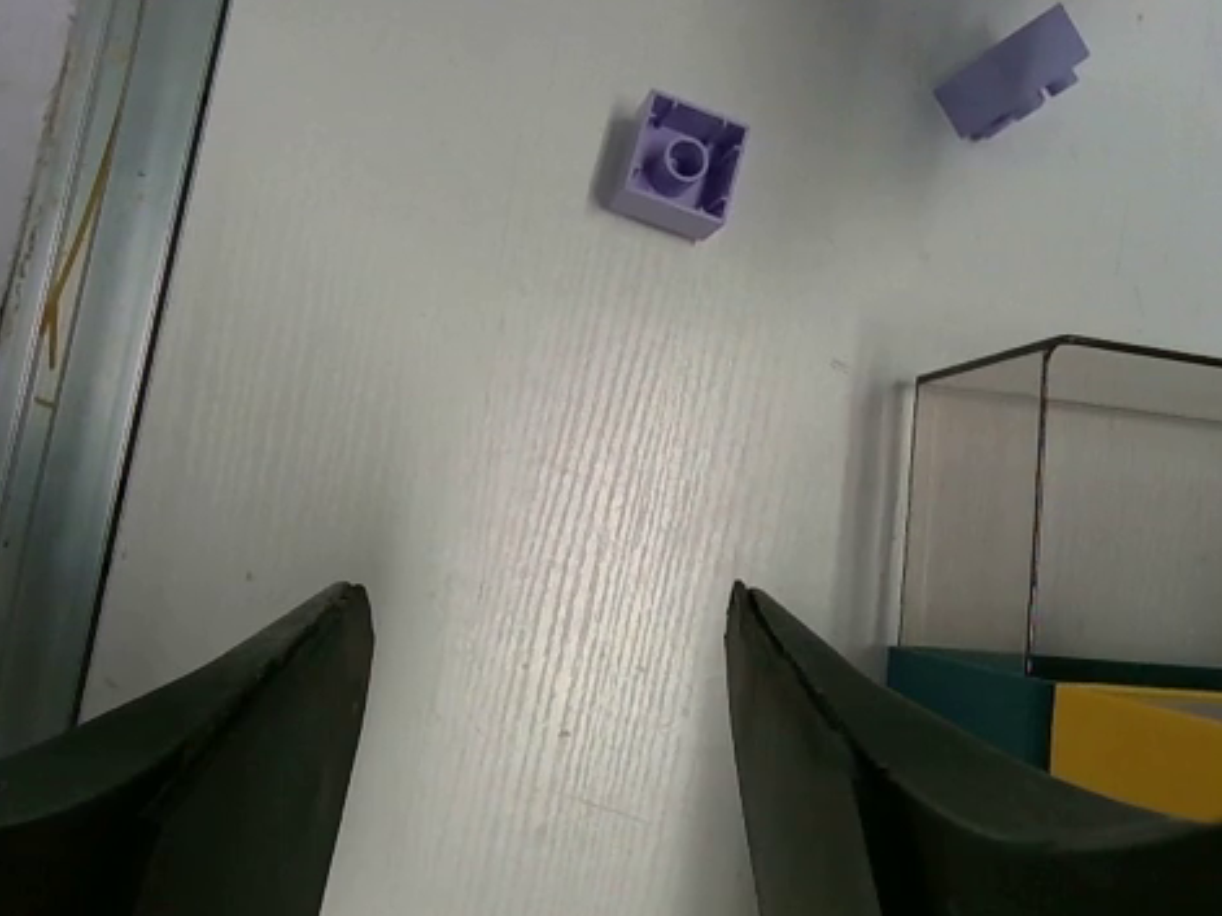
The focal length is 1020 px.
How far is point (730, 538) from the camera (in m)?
0.32
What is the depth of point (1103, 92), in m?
0.35
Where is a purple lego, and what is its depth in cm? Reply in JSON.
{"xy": [1018, 71], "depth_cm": 31.7}
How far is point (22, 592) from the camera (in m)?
0.27
